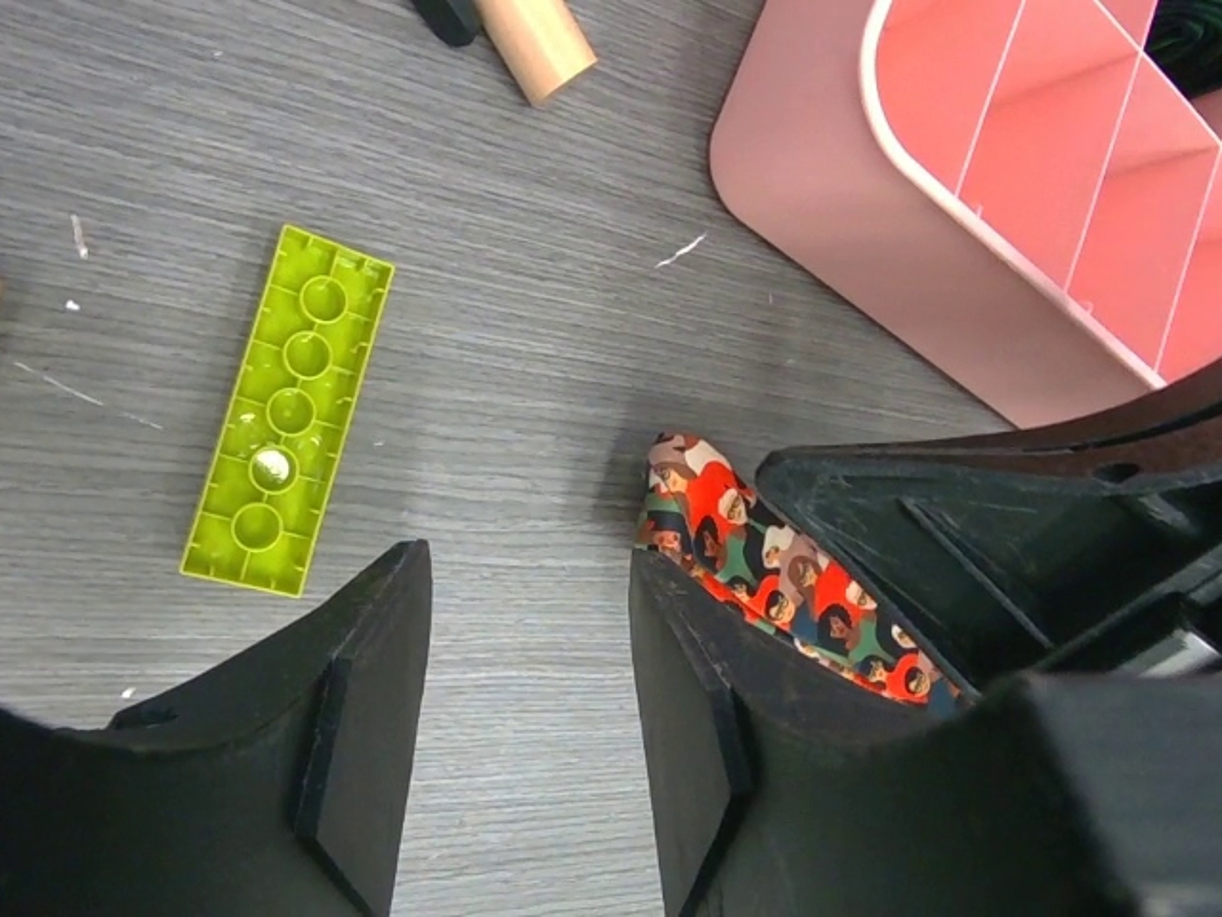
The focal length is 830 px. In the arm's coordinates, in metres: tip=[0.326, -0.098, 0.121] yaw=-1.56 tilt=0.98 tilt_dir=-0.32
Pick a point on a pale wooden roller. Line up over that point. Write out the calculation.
Pale wooden roller: pixel (554, 42)
Going straight down, the gripper lands at: (372, 532)
Offset right in the picture ≈ 0.046 m
Offset up in the picture ≈ 0.145 m
Picture right, in the arm's axes = (cos(yaw), sin(yaw)) = (cos(-1.56), sin(-1.56)) = (0.011, -1.000)
Picture up, in the arm's axes = (-sin(yaw), cos(yaw)) = (1.000, 0.011)
Move = offset right * picture right + offset up * picture up = 0.046 * (0.011, -1.000) + 0.145 * (1.000, 0.011) = (0.146, -0.044) m
Target = tip + move = (0.326, -0.098) + (0.146, -0.044) = (0.472, -0.142) m
Length of the move = sqrt(0.146^2 + (-0.044)^2) = 0.152 m
Already lined up (within 0.02 m)? 0.152 >= 0.02, so no
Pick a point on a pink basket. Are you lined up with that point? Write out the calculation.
Pink basket: pixel (1077, 228)
Going straight down, the gripper lands at: (372, 532)
Offset right in the picture ≈ 0.223 m
Offset up in the picture ≈ 0.102 m
Picture right, in the arm's axes = (cos(yaw), sin(yaw)) = (cos(-1.56), sin(-1.56)) = (0.011, -1.000)
Picture up, in the arm's axes = (-sin(yaw), cos(yaw)) = (1.000, 0.011)
Move = offset right * picture right + offset up * picture up = 0.223 * (0.011, -1.000) + 0.102 * (1.000, 0.011) = (0.104, -0.222) m
Target = tip + move = (0.326, -0.098) + (0.104, -0.222) = (0.430, -0.320) m
Length of the move = sqrt(0.104^2 + (-0.222)^2) = 0.245 m
Lined up (within 0.02 m)? 0.245 >= 0.02, so no
